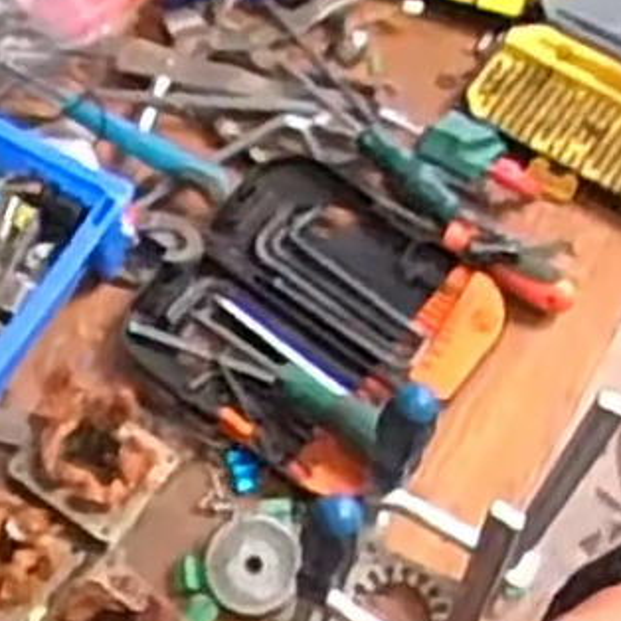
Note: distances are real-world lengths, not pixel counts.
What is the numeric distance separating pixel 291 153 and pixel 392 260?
12.4 centimetres

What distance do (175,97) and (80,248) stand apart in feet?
0.675

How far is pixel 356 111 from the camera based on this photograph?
3.610 feet

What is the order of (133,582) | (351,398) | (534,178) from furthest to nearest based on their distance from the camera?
(534,178) > (351,398) > (133,582)

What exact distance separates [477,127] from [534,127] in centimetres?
5.9

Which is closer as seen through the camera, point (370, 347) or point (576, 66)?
point (370, 347)

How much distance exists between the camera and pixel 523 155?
3.502ft

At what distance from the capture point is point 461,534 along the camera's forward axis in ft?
2.897

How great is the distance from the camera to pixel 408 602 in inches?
35.32

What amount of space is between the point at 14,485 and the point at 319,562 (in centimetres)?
23.6

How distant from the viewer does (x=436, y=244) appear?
102.8 centimetres

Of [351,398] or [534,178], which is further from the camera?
[534,178]

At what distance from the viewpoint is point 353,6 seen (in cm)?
114.2

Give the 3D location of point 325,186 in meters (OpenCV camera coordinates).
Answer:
(0.011, -0.092, 1.035)

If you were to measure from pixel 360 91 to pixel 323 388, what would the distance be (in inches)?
11.14

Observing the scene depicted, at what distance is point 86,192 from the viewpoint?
95.6 cm

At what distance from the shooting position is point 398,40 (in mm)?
1139

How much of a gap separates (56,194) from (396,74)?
320 mm

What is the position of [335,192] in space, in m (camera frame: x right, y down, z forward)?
(0.018, -0.088, 1.035)

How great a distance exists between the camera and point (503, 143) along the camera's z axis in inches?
41.80

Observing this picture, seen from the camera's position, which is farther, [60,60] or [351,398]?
[60,60]

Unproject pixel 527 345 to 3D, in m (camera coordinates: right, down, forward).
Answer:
(0.156, 0.025, 1.007)

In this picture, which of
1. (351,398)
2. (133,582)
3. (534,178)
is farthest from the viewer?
(534,178)
